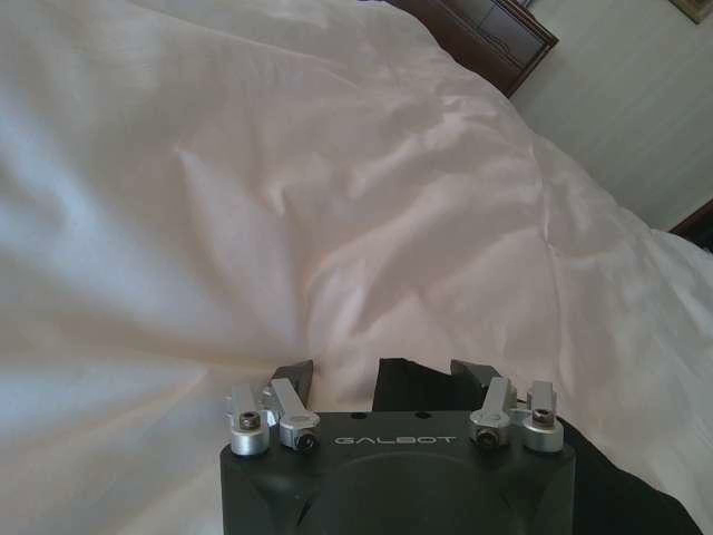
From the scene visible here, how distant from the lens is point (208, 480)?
0.451 ft

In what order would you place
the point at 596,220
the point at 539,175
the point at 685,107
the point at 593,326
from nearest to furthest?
the point at 593,326
the point at 539,175
the point at 596,220
the point at 685,107

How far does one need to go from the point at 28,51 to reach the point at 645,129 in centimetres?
349.6

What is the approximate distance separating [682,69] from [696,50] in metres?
0.11

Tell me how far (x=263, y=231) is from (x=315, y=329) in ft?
0.23

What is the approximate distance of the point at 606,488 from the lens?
211mm

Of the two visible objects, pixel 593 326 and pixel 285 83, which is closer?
pixel 285 83

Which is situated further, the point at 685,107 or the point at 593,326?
the point at 685,107

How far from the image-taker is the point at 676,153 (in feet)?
9.55

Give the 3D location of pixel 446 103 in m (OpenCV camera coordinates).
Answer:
(0.158, -0.310, 0.797)

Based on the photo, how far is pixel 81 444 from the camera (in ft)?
0.41

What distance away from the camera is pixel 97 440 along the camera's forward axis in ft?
0.42

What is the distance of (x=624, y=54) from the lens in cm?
272.9

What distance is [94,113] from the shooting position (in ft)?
0.66

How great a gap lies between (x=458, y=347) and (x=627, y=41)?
3.26 m

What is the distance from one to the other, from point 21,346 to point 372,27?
862 millimetres

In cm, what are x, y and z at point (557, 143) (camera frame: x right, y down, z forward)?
(138.9, -91.4, 306.4)

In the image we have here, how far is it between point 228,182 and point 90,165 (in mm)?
74

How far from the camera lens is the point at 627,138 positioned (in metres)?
2.94

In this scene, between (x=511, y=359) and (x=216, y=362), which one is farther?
(x=511, y=359)

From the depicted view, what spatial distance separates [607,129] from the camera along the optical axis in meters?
2.95

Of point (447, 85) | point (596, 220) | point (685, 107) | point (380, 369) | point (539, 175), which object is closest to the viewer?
point (380, 369)

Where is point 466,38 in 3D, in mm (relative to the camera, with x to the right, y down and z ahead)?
(609, -1337, 2484)
